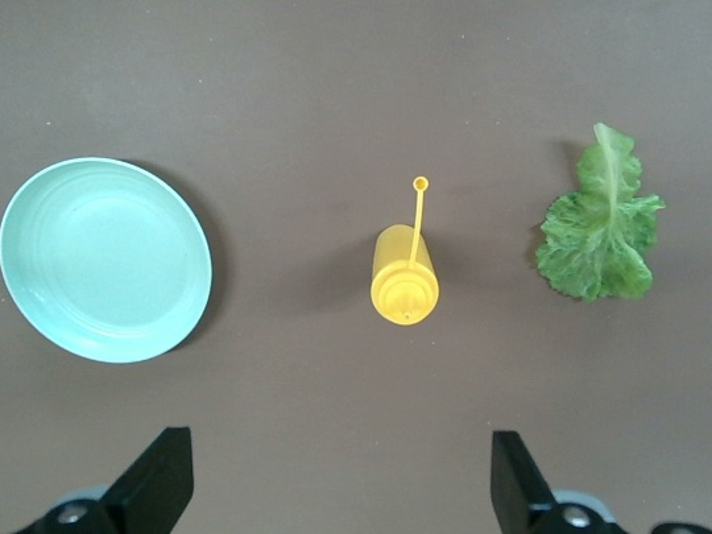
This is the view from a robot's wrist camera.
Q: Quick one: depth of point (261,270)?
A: 50.5 centimetres
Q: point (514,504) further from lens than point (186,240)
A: no
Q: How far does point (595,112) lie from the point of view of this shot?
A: 44.9 centimetres
